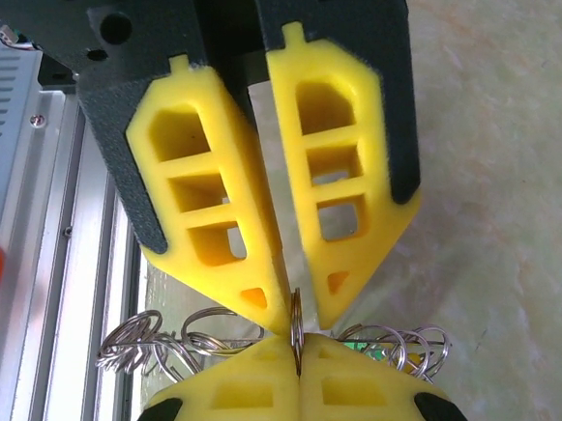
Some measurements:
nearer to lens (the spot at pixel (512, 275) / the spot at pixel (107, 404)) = spot at pixel (107, 404)
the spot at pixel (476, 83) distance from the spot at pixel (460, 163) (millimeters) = 89
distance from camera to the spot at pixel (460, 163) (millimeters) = 300
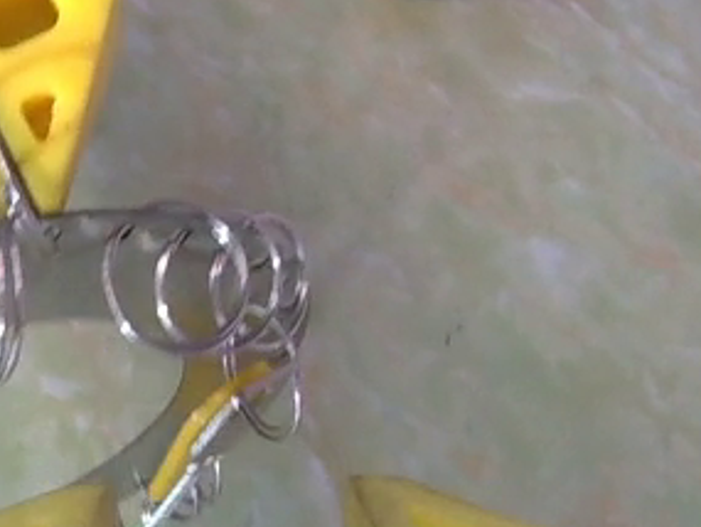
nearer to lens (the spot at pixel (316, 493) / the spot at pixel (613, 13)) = spot at pixel (316, 493)
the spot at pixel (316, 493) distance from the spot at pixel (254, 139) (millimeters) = 151
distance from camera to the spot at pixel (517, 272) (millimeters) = 414
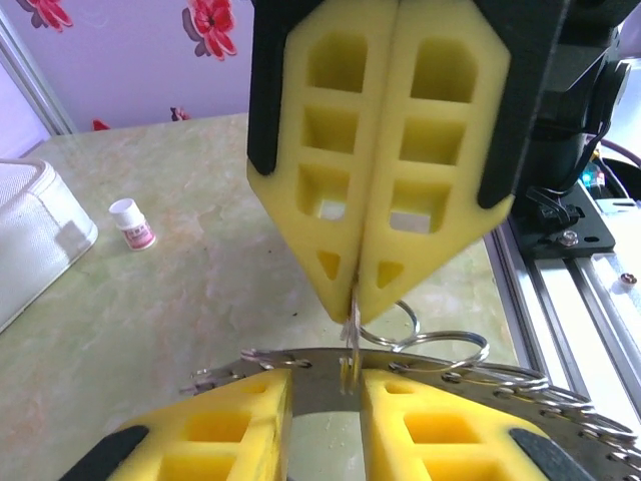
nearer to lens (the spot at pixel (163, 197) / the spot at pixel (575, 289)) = spot at pixel (575, 289)
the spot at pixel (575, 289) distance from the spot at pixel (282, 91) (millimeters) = 304
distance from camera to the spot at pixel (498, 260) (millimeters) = 331
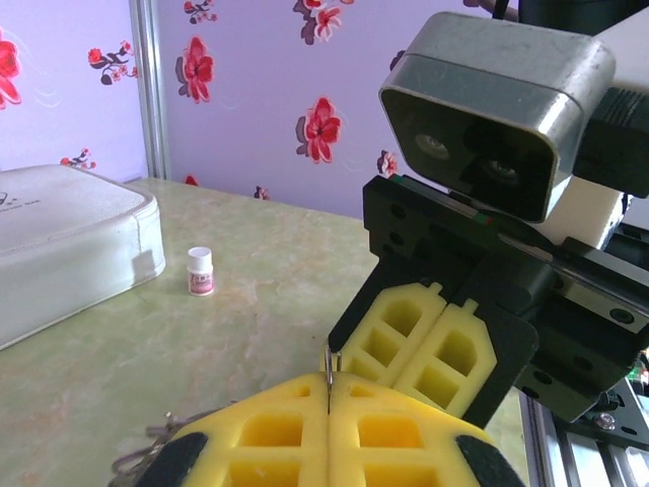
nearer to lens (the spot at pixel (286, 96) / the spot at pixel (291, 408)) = spot at pixel (291, 408)
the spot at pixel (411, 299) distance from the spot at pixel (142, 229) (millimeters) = 395
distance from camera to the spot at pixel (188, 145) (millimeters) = 843
